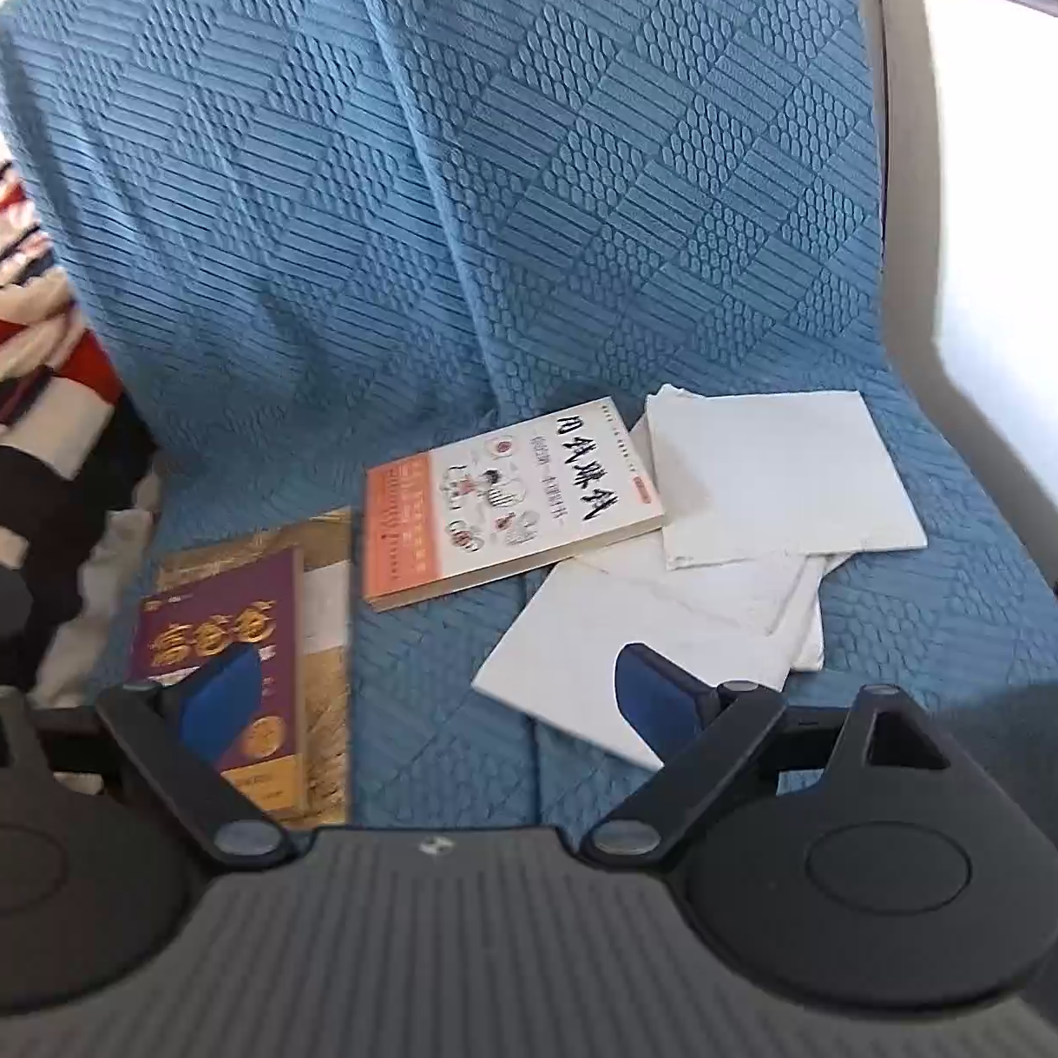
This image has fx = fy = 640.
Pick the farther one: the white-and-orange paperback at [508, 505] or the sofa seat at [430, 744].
white-and-orange paperback
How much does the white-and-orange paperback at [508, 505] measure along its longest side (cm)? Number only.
21.6
